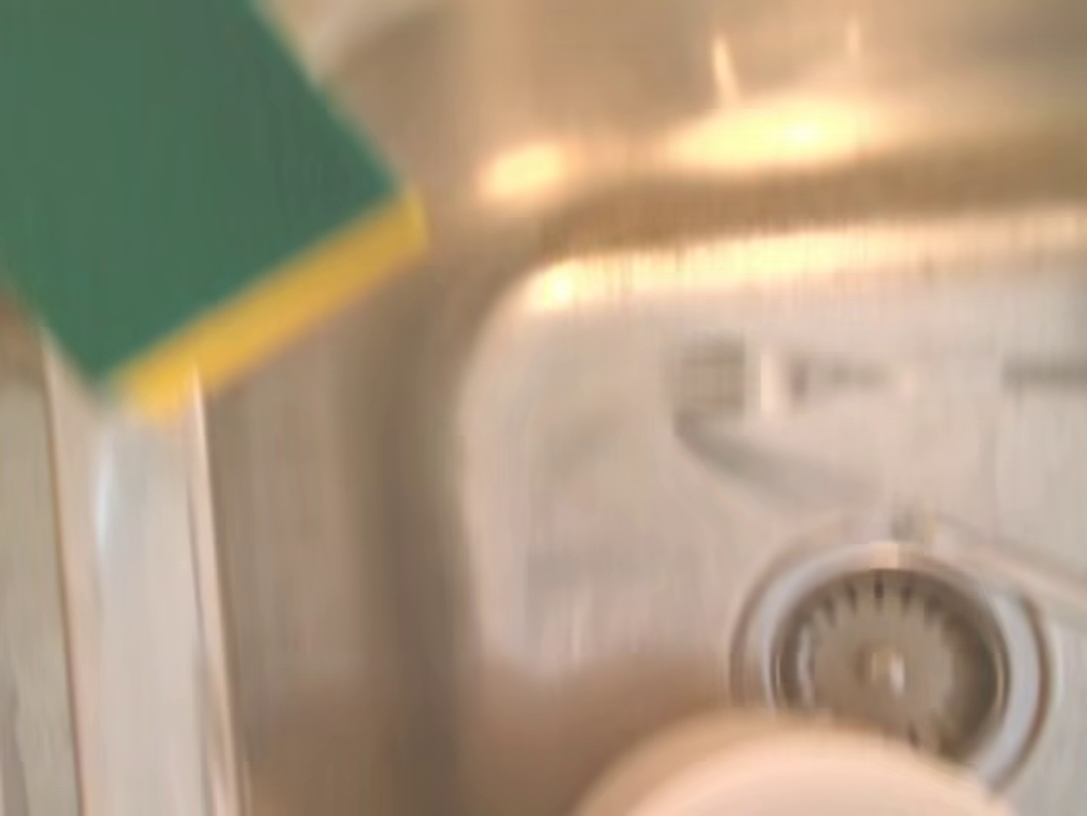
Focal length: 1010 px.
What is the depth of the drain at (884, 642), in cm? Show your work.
Physical span ≈ 10.7 cm
Opposite edges: (758, 600), (1041, 695)
Span in the image = √((1041 − 758)² + (695 − 600)²) = 299 px
Distance = focal length × physical span ÷ span in the image = 1010 × 10.7 ÷ 299 = 36.1 cm
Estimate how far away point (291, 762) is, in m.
0.363
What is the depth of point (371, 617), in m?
0.364
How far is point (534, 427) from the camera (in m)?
0.367
